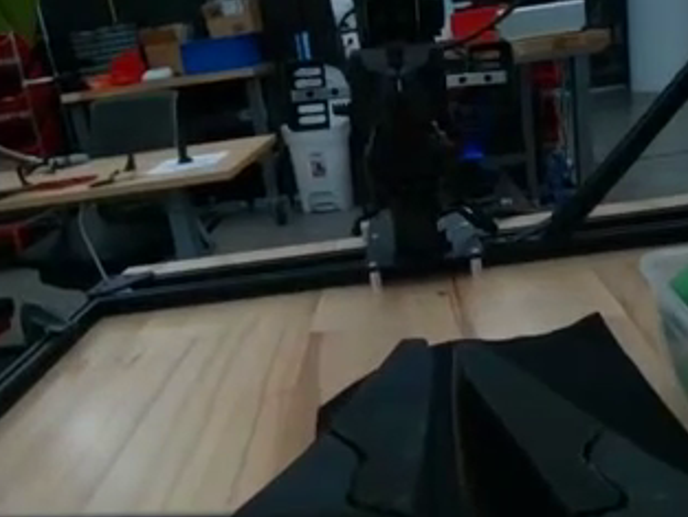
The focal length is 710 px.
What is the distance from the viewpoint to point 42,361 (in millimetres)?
677

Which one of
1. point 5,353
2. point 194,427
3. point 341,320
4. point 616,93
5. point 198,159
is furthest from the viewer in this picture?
point 616,93

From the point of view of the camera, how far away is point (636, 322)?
1.915 ft

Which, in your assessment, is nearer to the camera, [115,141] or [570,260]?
[570,260]

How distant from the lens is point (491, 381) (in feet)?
0.289

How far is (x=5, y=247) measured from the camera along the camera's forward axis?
370.4 cm

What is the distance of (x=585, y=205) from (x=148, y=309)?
1.630 ft

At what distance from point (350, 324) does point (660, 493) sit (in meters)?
0.615

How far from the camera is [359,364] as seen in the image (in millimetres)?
592

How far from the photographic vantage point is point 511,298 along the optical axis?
675mm

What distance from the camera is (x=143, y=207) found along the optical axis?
8.449 ft

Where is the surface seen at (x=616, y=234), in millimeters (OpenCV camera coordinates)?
(299, -26, 763)

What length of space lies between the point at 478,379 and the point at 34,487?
0.469 m

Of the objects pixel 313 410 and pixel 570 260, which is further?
pixel 570 260

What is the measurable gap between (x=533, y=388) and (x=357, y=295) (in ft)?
2.165

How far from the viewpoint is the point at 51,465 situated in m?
0.503

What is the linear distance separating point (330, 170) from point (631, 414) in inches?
139.72

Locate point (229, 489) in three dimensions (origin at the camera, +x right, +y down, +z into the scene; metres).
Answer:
(-0.070, 0.143, 0.444)

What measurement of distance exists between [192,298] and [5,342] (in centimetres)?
222.6

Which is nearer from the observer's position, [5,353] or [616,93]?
[5,353]

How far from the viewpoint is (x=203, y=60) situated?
4.088 m

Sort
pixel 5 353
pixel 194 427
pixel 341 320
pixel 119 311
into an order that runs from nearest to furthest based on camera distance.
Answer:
pixel 194 427, pixel 341 320, pixel 119 311, pixel 5 353

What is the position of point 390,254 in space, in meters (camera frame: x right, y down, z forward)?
(0.052, -0.005, 0.780)
